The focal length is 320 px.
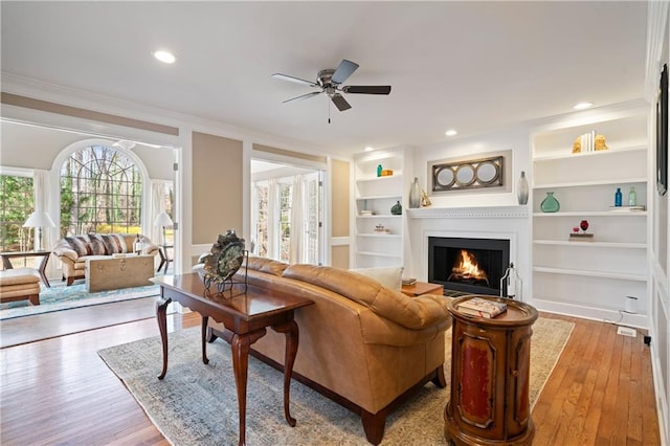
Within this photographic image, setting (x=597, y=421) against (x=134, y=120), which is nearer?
(x=597, y=421)

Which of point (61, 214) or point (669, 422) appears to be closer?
point (669, 422)

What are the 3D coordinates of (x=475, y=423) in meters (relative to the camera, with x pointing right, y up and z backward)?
(0.71, -1.02, -1.63)

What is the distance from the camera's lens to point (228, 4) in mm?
2010

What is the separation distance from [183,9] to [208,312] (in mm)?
1897

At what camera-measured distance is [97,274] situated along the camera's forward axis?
530 centimetres

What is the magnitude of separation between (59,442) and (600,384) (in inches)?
141

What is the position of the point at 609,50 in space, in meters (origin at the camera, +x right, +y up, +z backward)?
(2.18, 1.36, -2.55)

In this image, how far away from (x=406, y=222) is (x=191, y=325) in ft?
12.3

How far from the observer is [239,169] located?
4.71 metres

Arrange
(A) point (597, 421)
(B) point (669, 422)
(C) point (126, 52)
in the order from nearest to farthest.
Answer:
1. (B) point (669, 422)
2. (A) point (597, 421)
3. (C) point (126, 52)

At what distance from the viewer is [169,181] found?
8.03m

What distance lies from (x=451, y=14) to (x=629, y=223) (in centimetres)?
350

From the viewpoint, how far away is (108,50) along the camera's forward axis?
2.56 metres

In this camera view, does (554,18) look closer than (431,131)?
Yes

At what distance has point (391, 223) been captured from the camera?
6285 mm

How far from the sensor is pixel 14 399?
2.18 m

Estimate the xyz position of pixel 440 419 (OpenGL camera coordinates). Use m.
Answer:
(0.65, -1.20, -1.98)

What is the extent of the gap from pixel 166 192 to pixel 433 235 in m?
6.43

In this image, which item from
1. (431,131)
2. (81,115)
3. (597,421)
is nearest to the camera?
(597,421)

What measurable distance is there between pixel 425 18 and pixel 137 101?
3.20m

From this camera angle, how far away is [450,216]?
17.3 feet

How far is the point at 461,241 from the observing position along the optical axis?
519 cm
